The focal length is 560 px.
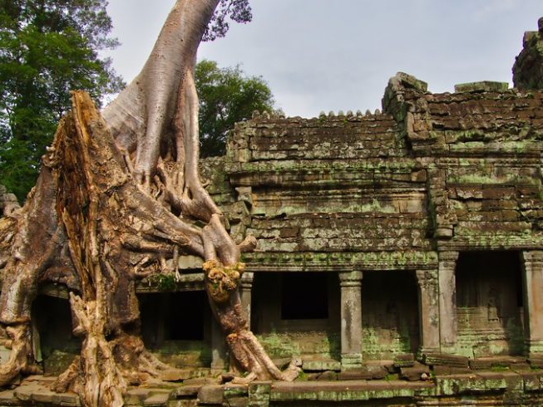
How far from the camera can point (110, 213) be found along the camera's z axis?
8.88 metres

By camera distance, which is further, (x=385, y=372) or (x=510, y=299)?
(x=510, y=299)

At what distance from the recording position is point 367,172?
1072 centimetres

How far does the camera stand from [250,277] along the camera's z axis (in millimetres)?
9284

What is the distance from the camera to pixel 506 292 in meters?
10.3

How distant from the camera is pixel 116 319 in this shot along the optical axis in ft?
28.0

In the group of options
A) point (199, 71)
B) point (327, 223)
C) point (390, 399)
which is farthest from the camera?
point (199, 71)

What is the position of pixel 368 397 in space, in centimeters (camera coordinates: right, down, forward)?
(136, 271, 774)

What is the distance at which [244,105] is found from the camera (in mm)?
27443

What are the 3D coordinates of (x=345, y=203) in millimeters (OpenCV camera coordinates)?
(1454, -8, 10912)

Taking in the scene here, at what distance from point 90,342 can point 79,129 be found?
3270 millimetres

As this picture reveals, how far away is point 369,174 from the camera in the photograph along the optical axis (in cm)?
1072

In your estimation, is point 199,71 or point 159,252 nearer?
point 159,252

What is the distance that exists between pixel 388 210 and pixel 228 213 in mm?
3133

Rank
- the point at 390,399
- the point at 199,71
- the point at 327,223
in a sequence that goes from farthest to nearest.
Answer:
the point at 199,71 → the point at 327,223 → the point at 390,399

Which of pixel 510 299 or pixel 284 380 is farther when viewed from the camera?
pixel 510 299

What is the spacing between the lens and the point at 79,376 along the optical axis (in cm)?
796

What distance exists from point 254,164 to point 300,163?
3.01 feet

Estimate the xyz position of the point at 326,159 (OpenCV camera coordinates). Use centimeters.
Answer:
(111, -89, 1121)

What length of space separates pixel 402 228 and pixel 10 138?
14.6 meters

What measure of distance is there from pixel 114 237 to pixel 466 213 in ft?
19.8

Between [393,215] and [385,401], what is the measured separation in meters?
3.50

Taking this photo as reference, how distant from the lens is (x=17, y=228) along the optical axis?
399 inches
